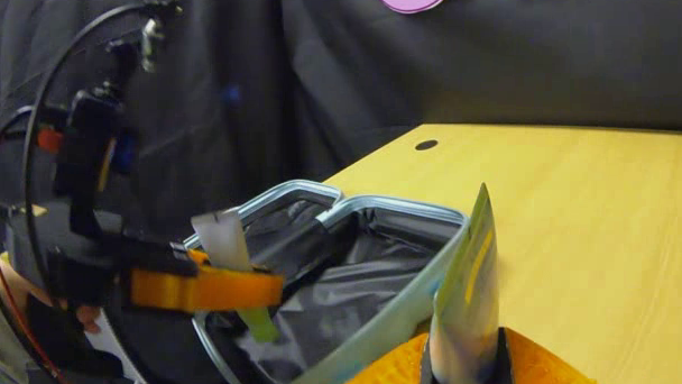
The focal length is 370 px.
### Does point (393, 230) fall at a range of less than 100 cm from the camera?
yes

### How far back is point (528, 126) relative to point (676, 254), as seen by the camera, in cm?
about 43.4 cm

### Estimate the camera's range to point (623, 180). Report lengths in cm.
about 41.6 cm

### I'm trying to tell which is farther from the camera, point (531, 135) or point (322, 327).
point (531, 135)

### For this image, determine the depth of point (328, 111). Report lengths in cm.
about 108.5 cm

